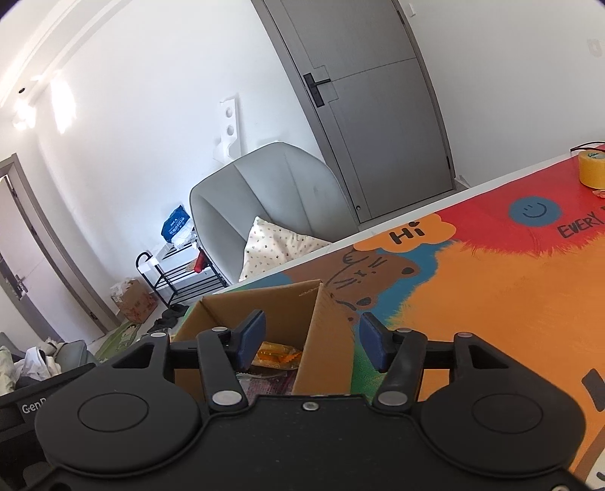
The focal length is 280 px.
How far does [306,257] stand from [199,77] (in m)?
1.642

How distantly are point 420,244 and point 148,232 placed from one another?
2184mm

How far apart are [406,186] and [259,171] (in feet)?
4.373

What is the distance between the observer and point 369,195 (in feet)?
6.270

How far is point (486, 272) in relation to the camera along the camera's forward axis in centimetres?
29.3

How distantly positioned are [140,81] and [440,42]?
6.267ft

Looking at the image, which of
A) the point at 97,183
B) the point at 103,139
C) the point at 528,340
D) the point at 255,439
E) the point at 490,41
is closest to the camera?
the point at 255,439

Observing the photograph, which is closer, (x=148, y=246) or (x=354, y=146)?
(x=354, y=146)

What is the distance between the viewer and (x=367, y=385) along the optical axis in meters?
0.246

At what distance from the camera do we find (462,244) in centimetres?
35.2

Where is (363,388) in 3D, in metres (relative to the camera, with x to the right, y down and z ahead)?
(0.051, 0.134, 0.245)

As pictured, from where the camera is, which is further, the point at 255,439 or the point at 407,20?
the point at 407,20

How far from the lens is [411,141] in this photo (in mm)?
1729

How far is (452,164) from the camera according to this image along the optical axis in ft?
5.883

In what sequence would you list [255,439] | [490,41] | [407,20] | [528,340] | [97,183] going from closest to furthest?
[255,439] → [528,340] → [490,41] → [407,20] → [97,183]

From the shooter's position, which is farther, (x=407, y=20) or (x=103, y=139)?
(x=103, y=139)

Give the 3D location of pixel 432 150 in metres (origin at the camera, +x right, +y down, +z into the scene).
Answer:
(0.849, -0.691, 1.755)

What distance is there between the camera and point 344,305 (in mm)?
356

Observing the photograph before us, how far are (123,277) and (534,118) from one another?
10.216 ft

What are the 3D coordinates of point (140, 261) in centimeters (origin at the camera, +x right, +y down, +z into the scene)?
(-141.3, 10.0, 203.6)

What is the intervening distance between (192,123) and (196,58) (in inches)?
17.85

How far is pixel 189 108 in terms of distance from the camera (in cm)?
156.6

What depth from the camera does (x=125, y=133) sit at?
1598 mm
